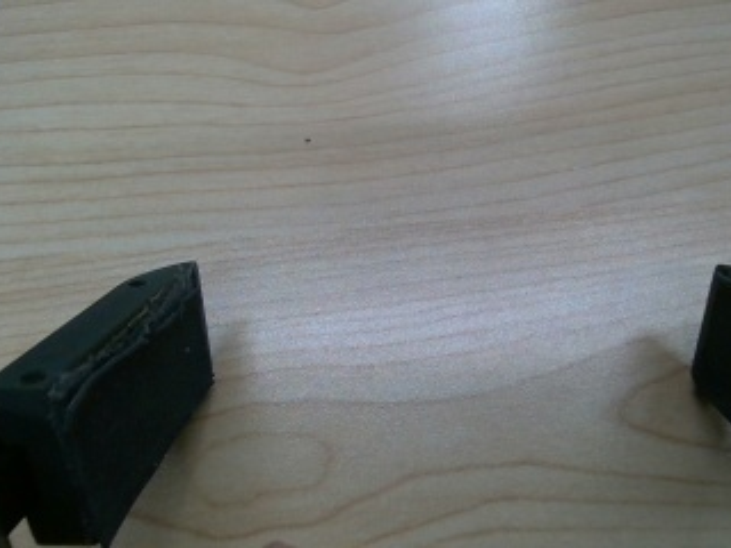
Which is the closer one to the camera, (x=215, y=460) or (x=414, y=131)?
(x=215, y=460)

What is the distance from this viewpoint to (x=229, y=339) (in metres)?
0.099

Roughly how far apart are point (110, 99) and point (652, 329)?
13.7 cm

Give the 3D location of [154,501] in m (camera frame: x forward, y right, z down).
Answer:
(0.088, -0.037, 0.040)

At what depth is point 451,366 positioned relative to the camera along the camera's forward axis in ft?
0.307

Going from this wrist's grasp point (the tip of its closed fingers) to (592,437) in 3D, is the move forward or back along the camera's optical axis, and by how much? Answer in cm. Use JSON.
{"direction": "back", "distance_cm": 2.5}

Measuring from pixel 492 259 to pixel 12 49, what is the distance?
0.139 m

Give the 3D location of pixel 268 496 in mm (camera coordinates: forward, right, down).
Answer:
(87, -17, 39)

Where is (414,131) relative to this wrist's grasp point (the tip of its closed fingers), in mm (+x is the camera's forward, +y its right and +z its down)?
(7, -6, -41)

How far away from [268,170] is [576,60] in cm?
8.4

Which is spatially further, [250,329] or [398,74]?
[398,74]

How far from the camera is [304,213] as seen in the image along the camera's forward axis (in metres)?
0.110

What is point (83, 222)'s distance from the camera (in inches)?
4.46

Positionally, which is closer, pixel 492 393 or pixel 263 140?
pixel 492 393

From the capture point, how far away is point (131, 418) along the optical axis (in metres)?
0.069

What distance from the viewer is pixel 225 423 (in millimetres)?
93

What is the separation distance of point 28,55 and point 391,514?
5.77 inches

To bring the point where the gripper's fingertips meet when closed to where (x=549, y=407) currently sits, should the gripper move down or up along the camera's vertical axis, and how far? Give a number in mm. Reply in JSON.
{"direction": "down", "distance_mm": 18}

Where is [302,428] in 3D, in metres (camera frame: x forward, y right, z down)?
(0.091, -0.011, 0.028)

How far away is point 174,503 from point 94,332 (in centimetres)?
3.8

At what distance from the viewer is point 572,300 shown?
9.8cm

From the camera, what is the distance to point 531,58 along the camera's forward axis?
0.126 metres

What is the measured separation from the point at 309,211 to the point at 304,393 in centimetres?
4.0

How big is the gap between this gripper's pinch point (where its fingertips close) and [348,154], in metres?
0.041

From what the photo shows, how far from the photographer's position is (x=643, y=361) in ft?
0.299
